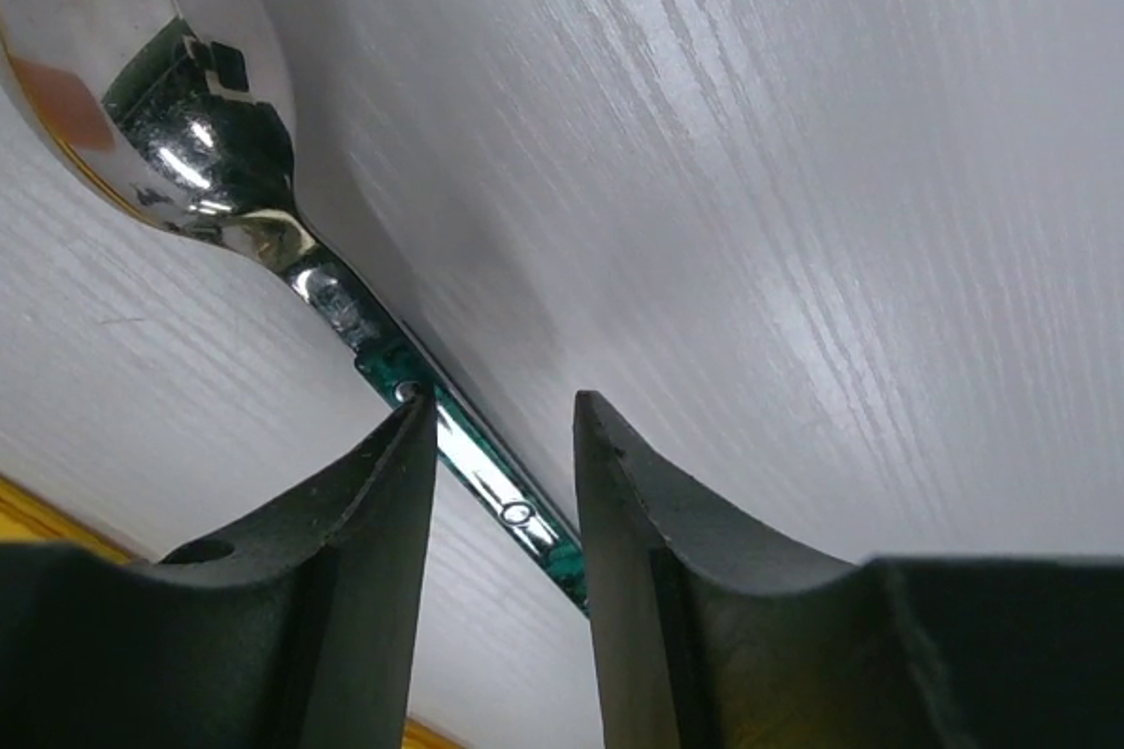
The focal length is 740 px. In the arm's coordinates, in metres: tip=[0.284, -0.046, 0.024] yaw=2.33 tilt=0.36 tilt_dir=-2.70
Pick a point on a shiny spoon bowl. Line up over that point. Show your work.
Shiny spoon bowl: at (136, 36)
Spot straight below the gripper: (495, 366)
Offset right in the image ~ -0.050 m
Offset up in the image ~ 0.074 m
Image right, in the arm's axes = (cos(yaw), sin(yaw)) = (cos(2.33), sin(2.33)) = (-0.688, 0.725)
Image up, in the arm's axes = (-sin(yaw), cos(yaw)) = (-0.725, -0.688)
Move = offset right * image right + offset up * image up = -0.050 * (-0.688, 0.725) + 0.074 * (-0.725, -0.688) = (-0.019, -0.087) m
Goal = tip + move = (0.284, -0.046) + (-0.019, -0.087) = (0.265, -0.133) m
Length of the move = sqrt((-0.019)**2 + (-0.087)**2) = 0.089 m
Lined up to begin with (within 0.02 m)? 0.089 >= 0.02, so no
